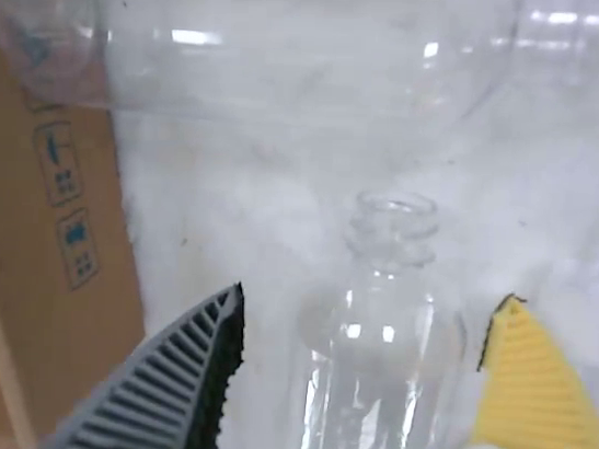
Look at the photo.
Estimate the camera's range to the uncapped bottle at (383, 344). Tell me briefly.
Depth: 0.151 m.

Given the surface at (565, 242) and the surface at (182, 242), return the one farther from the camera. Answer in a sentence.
The surface at (182, 242) is deeper.

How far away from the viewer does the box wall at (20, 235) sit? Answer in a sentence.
I'd say 0.109 m.

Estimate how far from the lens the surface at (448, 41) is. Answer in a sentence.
The depth is 0.119 m.

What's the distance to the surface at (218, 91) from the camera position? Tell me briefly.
0.138 m or so.

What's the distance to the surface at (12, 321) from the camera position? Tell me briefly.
0.107 m, roughly.

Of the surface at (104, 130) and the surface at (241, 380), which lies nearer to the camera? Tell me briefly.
Looks like the surface at (104, 130).

